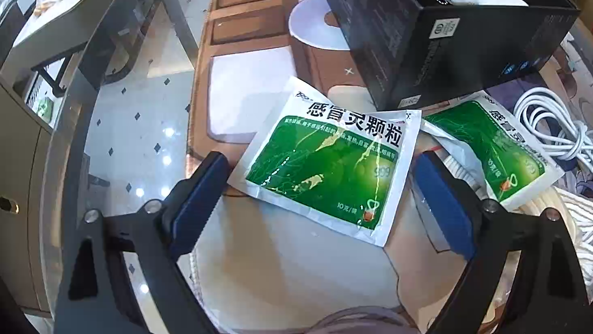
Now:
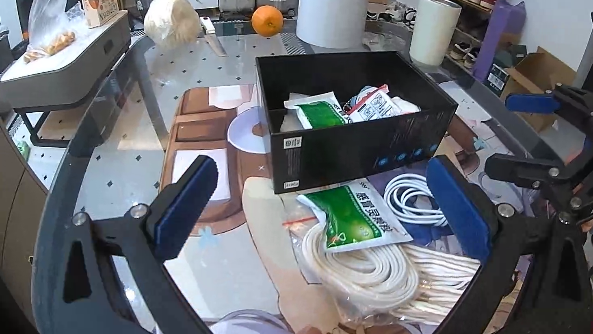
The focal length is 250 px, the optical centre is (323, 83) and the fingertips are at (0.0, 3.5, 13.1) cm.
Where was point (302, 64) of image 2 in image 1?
out of view
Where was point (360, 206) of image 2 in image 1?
[503, 129]
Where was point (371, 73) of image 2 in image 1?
out of view
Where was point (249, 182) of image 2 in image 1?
[336, 93]
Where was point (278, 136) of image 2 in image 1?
[431, 13]
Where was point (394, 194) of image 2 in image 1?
[524, 114]
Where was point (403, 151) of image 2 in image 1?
[528, 58]
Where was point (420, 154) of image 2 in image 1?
[534, 65]
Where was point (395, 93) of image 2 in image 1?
out of view
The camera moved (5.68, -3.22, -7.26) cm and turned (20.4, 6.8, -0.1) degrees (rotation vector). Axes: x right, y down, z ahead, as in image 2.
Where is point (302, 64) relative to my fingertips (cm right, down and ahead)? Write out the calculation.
In image 1: out of view, so can't triangulate
Estimated depth ≈ 27.2 cm
Right of the camera = (x − centre x) × depth ÷ focal length = (302 − 323) × 27.2 ÷ 250 = -2.3 cm
Down from the camera = (y − centre y) × depth ÷ focal length = (64 − 83) × 27.2 ÷ 250 = -2.1 cm
Offset = (right, down, depth) − fingertips = (-2.3, -2.1, 27.2) − (0.0, 3.5, 13.1) = (-2.3, -5.6, 14.1) cm
Between the fingers? no
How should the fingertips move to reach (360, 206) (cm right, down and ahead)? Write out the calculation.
In image 1: (503, 129)
Lens distortion: too large to triangulate
Estimated depth ≈ 17.8 cm
Right of the camera ≈ 3.0 cm
Down from the camera ≈ 9.6 cm
Offset = (right, down, depth) − fingertips = (3.0, 9.6, 17.8) − (0.0, 3.5, 13.1) = (3.0, 6.1, 4.7) cm
Between the fingers? no
